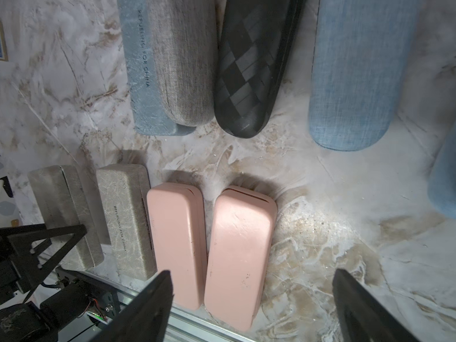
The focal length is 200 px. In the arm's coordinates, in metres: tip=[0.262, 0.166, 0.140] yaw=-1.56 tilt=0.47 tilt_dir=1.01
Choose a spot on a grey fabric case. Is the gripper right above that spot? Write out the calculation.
Grey fabric case: pixel (55, 181)
Where the gripper would land: (302, 196)
Error right in the picture: about -0.339 m
Error up in the picture: about -0.009 m (measured parallel to the ground, though from here the point appears above the landing spot)
Picture right, in the arm's axes = (cos(yaw), sin(yaw)) = (cos(-1.56), sin(-1.56)) = (0.011, -1.000)
Picture up, in the arm's axes = (-sin(yaw), cos(yaw)) = (1.000, 0.011)
Move = error right * picture right + error up * picture up = -0.339 * (0.011, -1.000) + (-0.009) * (1.000, 0.011) = (-0.013, 0.339) m
Target = tip + move = (0.262, 0.166) + (-0.013, 0.339) = (0.249, 0.505) m
Distance to move = sqrt((-0.013)^2 + 0.339^2) = 0.339 m
Lined up (within 0.02 m)? 0.339 >= 0.02, so no
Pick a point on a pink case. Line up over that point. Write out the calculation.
Pink case: pixel (245, 210)
Where the gripper would land: (302, 196)
Error right in the picture: about -0.050 m
Error up in the picture: about -0.011 m
Picture right, in the arm's axes = (cos(yaw), sin(yaw)) = (cos(-1.56), sin(-1.56)) = (0.011, -1.000)
Picture up, in the arm's axes = (-sin(yaw), cos(yaw)) = (1.000, 0.011)
Move = error right * picture right + error up * picture up = -0.050 * (0.011, -1.000) + (-0.011) * (1.000, 0.011) = (-0.012, 0.050) m
Target = tip + move = (0.262, 0.166) + (-0.012, 0.050) = (0.250, 0.216) m
Distance to move = sqrt((-0.012)^2 + 0.050^2) = 0.051 m
Lined up before moving (within 0.02 m)? 0.051 >= 0.02, so no
